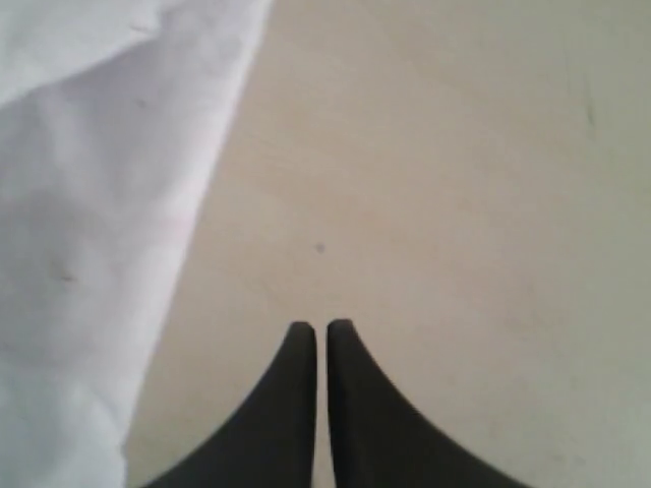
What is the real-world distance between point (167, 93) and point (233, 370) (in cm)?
13.7

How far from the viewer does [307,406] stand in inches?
3.27

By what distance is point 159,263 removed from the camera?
0.240m

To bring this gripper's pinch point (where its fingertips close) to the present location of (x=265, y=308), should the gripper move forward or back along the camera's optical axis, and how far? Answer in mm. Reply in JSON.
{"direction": "forward", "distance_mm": 127}

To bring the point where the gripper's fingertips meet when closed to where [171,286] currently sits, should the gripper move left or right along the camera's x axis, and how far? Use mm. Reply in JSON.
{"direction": "left", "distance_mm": 74}

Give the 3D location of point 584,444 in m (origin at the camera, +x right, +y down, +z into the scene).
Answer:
(0.140, 0.118, 0.272)

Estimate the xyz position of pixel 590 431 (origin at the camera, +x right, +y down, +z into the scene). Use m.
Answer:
(0.143, 0.111, 0.272)

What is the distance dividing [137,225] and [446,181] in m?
0.149

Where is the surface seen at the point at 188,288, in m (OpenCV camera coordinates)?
(-0.065, 0.031, 0.242)

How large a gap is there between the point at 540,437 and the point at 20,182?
0.943ft

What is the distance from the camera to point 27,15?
23.1 centimetres

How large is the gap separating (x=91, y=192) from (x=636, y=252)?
0.282 m

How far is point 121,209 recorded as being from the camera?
0.778ft

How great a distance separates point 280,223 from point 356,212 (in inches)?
1.53

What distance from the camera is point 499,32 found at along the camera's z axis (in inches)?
9.72

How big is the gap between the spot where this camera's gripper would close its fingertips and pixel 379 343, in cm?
14.0

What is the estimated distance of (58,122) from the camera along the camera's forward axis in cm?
23.3

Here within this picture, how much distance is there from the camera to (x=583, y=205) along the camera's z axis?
269mm

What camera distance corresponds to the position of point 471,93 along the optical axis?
247mm

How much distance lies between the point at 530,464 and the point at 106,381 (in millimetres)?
220

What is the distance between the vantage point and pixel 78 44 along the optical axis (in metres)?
0.234

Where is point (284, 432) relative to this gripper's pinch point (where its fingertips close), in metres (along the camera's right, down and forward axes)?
(-0.007, -0.004, -0.047)
